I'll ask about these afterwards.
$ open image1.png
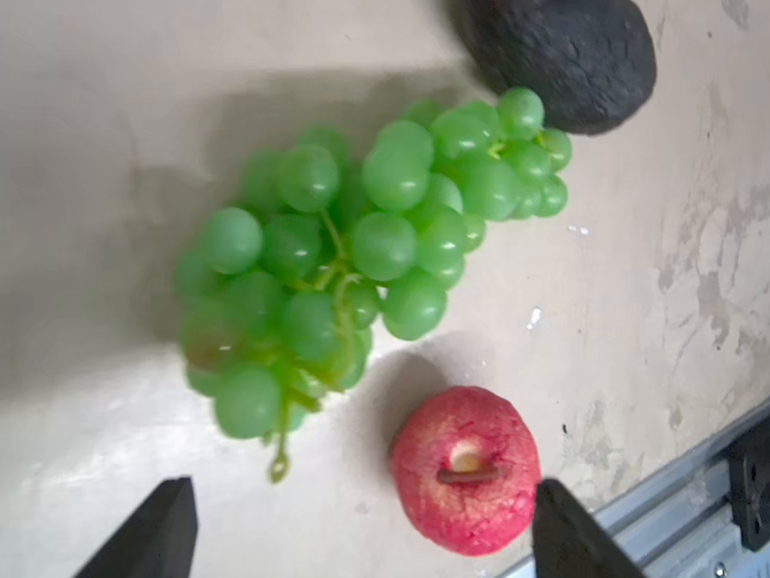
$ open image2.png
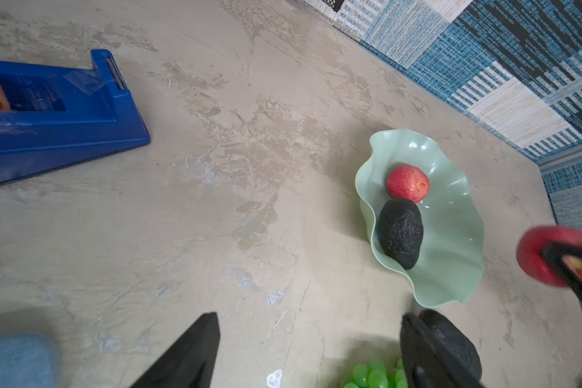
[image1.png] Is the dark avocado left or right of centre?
right
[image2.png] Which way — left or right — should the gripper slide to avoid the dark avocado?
left
